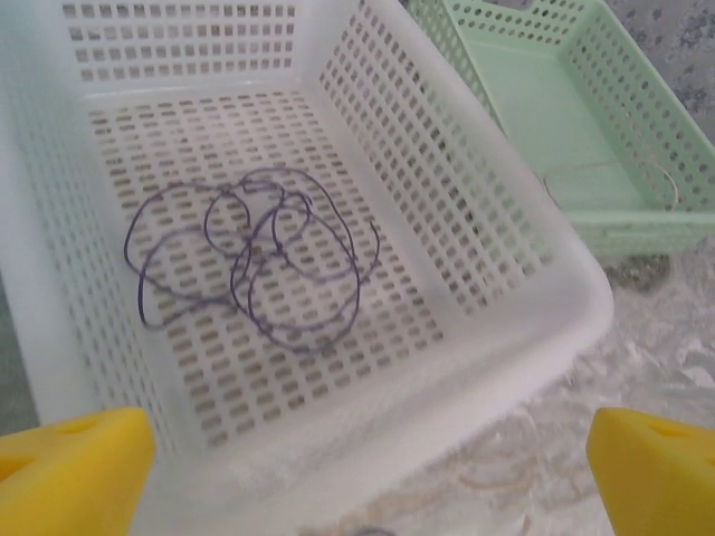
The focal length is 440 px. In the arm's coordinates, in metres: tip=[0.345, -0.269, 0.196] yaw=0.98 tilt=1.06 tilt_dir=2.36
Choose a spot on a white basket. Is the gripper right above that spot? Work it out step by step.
White basket: pixel (487, 295)
Spot straight below the gripper: (304, 479)
Error right in the image ≈ 0.127 m
Error up in the image ≈ 0.127 m
Image right, in the arm's axes = (cos(yaw), sin(yaw)) = (cos(0.98), sin(0.98)) = (0.557, 0.830)
Image up, in the arm's axes = (-sin(yaw), cos(yaw)) = (-0.830, 0.557)
Move = error right · image right + error up · image up = 0.127 · (0.557, 0.830) + 0.127 · (-0.830, 0.557) = (-0.035, 0.176) m
Target = tip + move = (0.345, -0.269) + (-0.035, 0.176) = (0.310, -0.093) m
Length of the move = √((-0.035)² + 0.176²) = 0.179 m
Lined up (within 0.02 m)? 0.179 ≥ 0.02, so no
